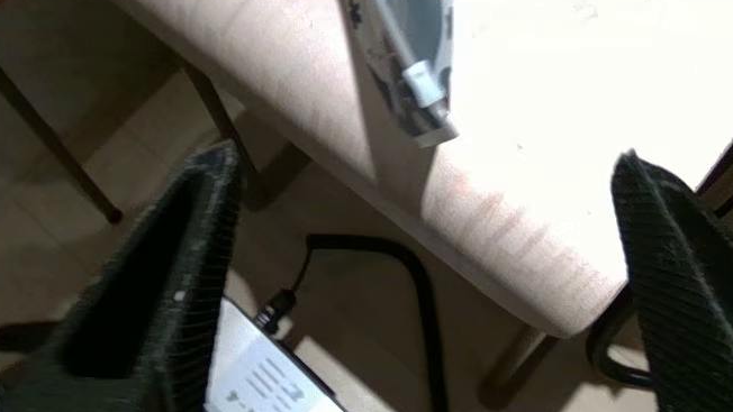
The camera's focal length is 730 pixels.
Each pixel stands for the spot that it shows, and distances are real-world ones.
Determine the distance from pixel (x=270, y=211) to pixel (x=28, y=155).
It comes to 0.41 m.
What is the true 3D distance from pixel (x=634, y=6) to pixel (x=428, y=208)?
Around 0.13 m, point to point.
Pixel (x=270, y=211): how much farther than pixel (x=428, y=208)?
That's about 0.86 m.
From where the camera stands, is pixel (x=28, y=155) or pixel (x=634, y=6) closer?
Should be pixel (x=634, y=6).
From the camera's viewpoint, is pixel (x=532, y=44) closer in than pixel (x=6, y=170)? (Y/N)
Y
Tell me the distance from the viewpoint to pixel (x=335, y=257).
About 1.14 m from the camera.
